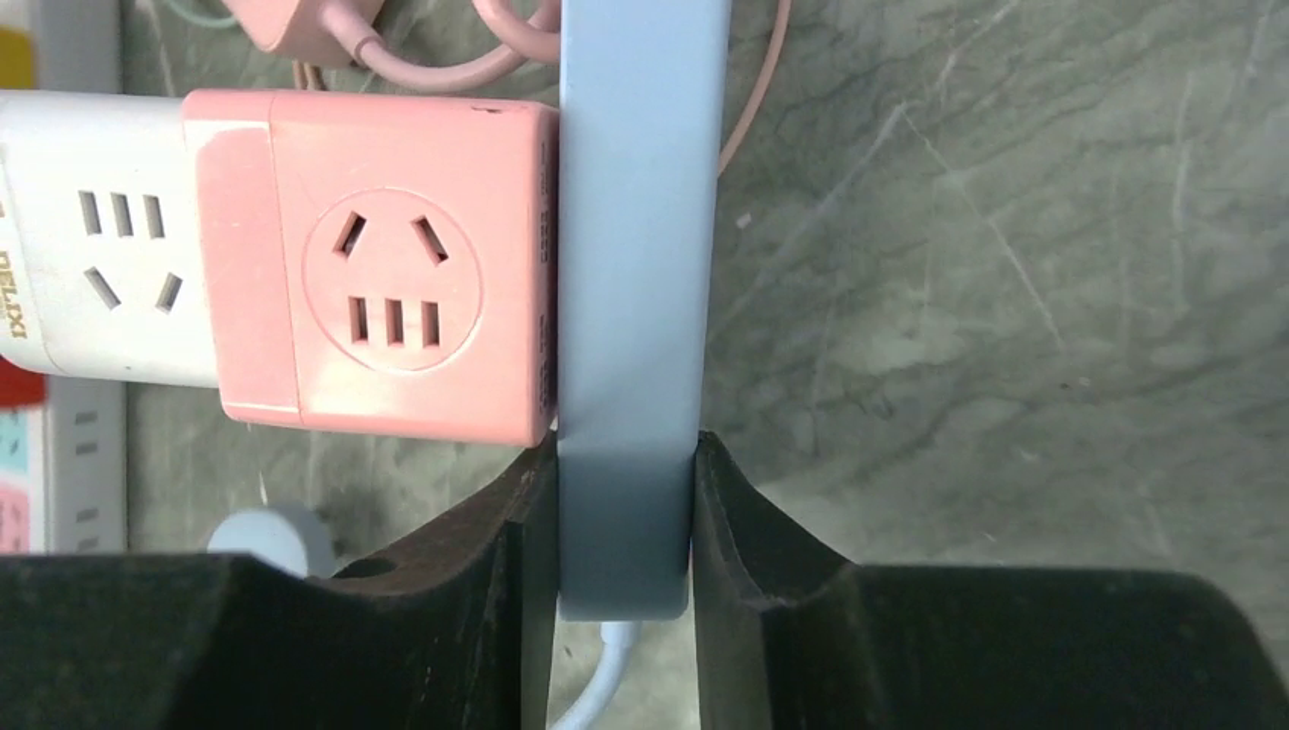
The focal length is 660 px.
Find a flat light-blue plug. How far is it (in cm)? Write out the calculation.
Location: (631, 272)
Edge pixels: (559, 307), (705, 311)
Apparent size = √((705 − 559)² + (311 − 307)²) = 146 px
True size ≈ 2.7 cm
Distance from the camera = focal length × true size ÷ apparent size = 660 × 2.7 ÷ 146 = 12.2 cm
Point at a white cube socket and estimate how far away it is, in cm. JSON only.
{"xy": [91, 259], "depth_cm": 12.6}
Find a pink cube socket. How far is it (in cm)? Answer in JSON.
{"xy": [389, 282], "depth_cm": 11.5}
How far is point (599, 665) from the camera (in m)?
0.195
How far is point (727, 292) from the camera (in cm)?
17.8
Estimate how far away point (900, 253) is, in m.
0.160
